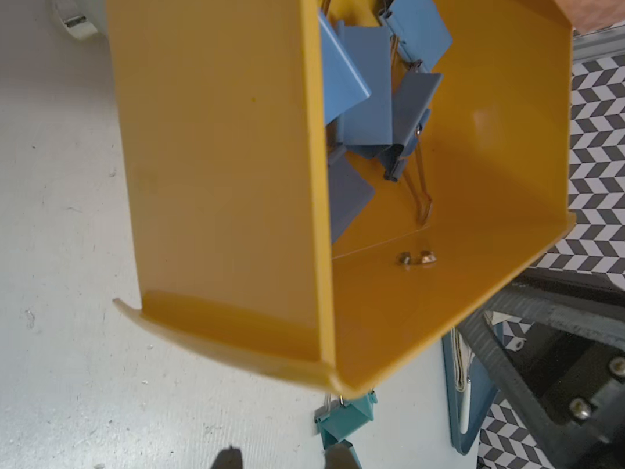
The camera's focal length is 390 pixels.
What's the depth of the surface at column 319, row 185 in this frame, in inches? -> About 3 inches from the camera.
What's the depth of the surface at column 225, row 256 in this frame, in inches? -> About 4 inches from the camera.
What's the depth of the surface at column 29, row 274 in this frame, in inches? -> About 7 inches from the camera.
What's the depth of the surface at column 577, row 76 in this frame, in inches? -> About 30 inches from the camera.
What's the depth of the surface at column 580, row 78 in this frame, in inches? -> About 30 inches from the camera.
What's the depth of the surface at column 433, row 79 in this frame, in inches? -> About 9 inches from the camera.
